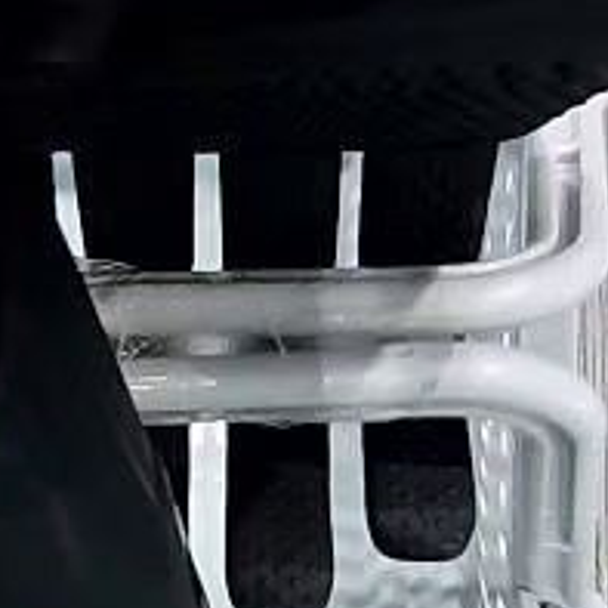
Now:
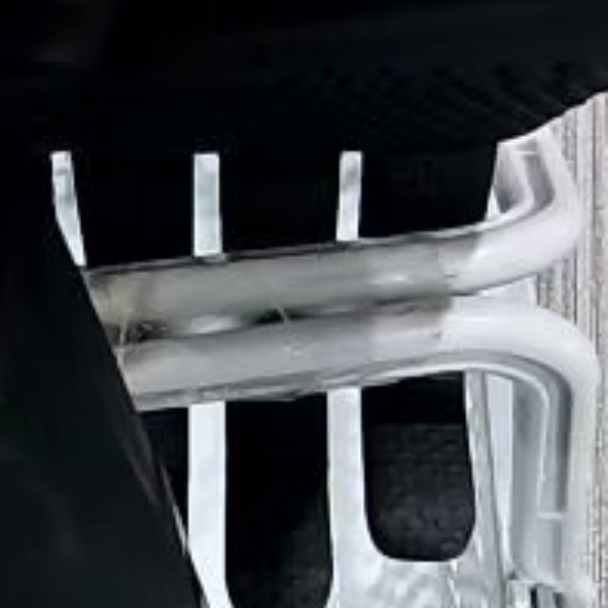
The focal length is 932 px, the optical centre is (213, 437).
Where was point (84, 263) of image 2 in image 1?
on the gripper
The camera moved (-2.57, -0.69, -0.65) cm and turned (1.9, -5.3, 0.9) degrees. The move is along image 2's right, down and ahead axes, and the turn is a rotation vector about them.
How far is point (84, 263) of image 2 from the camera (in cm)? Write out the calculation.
Same point in image 1: it moves with the camera, so can't triangulate
Depth by eye ≈ 10.8 cm
